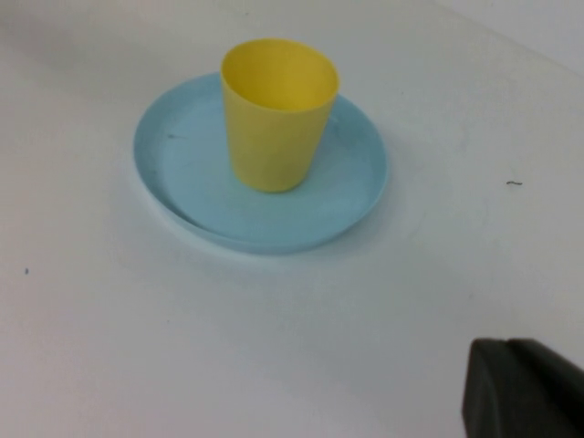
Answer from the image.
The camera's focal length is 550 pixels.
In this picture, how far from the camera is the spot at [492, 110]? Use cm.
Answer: Roughly 46.0cm.
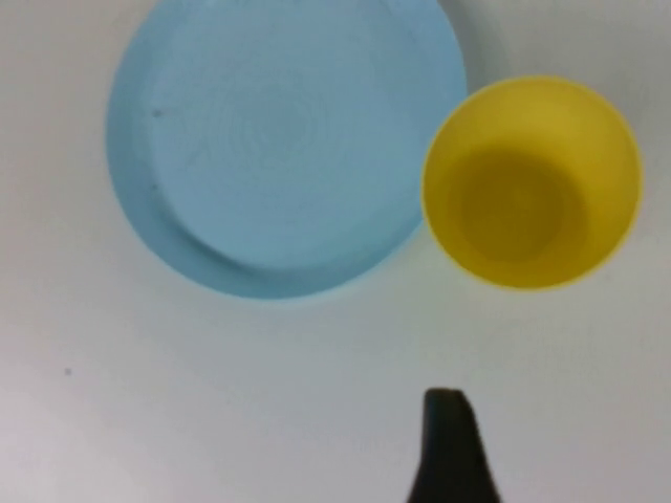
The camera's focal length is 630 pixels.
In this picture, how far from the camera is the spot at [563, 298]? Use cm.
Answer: Roughly 30.1cm.
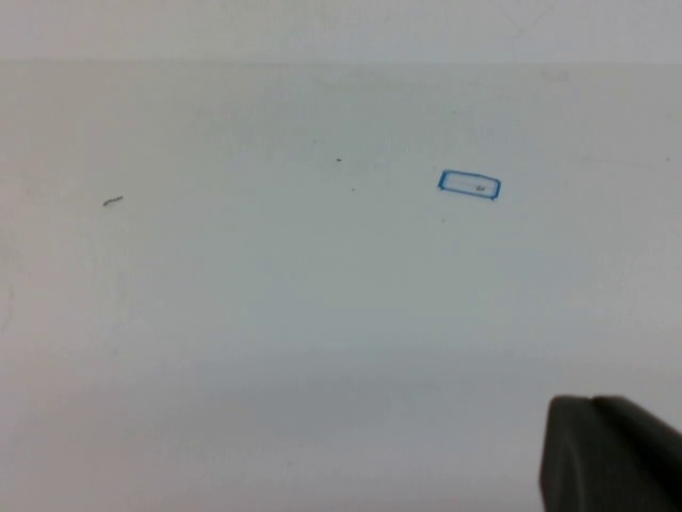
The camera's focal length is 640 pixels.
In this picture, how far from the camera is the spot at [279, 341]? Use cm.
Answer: Roughly 29.3cm.
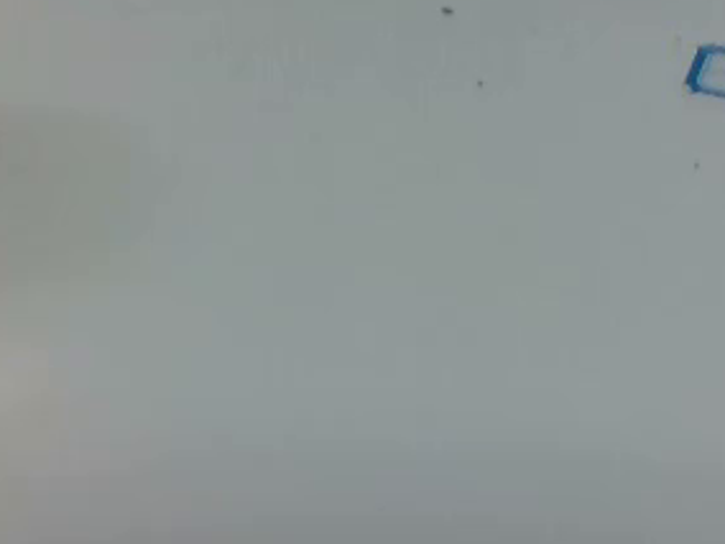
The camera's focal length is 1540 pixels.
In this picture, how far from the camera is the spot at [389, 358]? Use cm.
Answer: Roughly 30.9cm.
